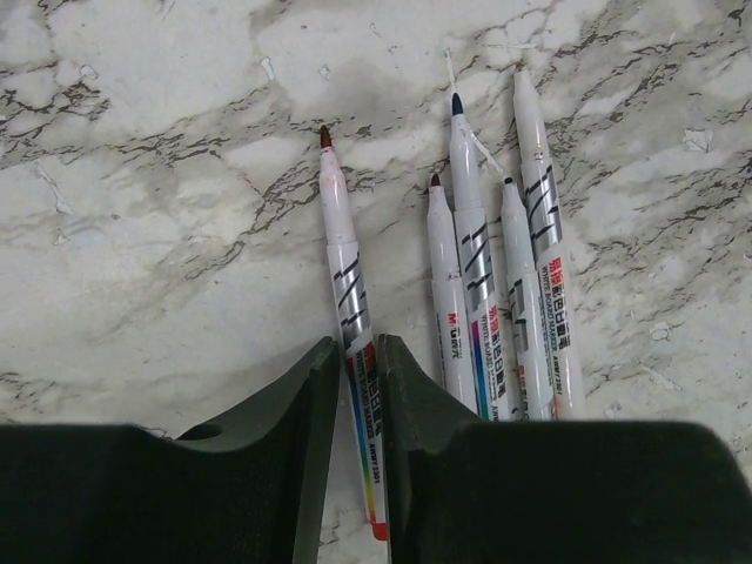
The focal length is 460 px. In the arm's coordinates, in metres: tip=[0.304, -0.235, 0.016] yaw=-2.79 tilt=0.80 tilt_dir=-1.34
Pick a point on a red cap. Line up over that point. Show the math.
Red cap: pixel (380, 537)
Where the gripper would land: (358, 345)
Error right in the picture ≈ 0.007 m
Error up in the picture ≈ -0.068 m
Picture right, in the arm's axes = (cos(yaw), sin(yaw)) = (cos(-2.79), sin(-2.79)) = (-0.939, -0.344)
Picture up, in the arm's axes = (-sin(yaw), cos(yaw)) = (0.344, -0.939)
Move = error right × picture right + error up × picture up = 0.007 × (-0.939, -0.344) + (-0.068) × (0.344, -0.939) = (-0.030, 0.061) m
New position = tip + move = (0.304, -0.235) + (-0.030, 0.061) = (0.274, -0.174) m
Distance to move = √((-0.030)² + 0.061²) = 0.068 m
Already lined up (within 0.02 m)? 0.068 ≥ 0.02, so no
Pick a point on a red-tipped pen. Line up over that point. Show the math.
Red-tipped pen: pixel (324, 132)
Where the gripper would land: (358, 345)
Error right in the picture ≈ -0.009 m
Error up in the picture ≈ 0.067 m
Picture right, in the arm's axes = (cos(yaw), sin(yaw)) = (cos(-2.79), sin(-2.79)) = (-0.939, -0.344)
Picture up, in the arm's axes = (-sin(yaw), cos(yaw)) = (0.344, -0.939)
Move = error right × picture right + error up × picture up = -0.009 × (-0.939, -0.344) + 0.067 × (0.344, -0.939) = (0.031, -0.060) m
New position = tip + move = (0.304, -0.235) + (0.031, -0.060) = (0.335, -0.295) m
Distance to move = √(0.031² + (-0.060)²) = 0.068 m
Already lined up (within 0.02 m)? 0.068 ≥ 0.02, so no
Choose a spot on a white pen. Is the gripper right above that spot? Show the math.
White pen: pixel (549, 249)
Where the gripper would land: (358, 345)
Error right in the picture ≈ 0.062 m
Error up in the picture ≈ 0.029 m
Picture right, in the arm's axes = (cos(yaw), sin(yaw)) = (cos(-2.79), sin(-2.79)) = (-0.939, -0.344)
Picture up, in the arm's axes = (-sin(yaw), cos(yaw)) = (0.344, -0.939)
Move = error right × picture right + error up × picture up = 0.062 × (-0.939, -0.344) + 0.029 × (0.344, -0.939) = (-0.048, -0.049) m
New position = tip + move = (0.304, -0.235) + (-0.048, -0.049) = (0.256, -0.284) m
Distance to move = √((-0.048)² + (-0.049)²) = 0.069 m
Lined up (within 0.02 m)? 0.069 ≥ 0.02, so no
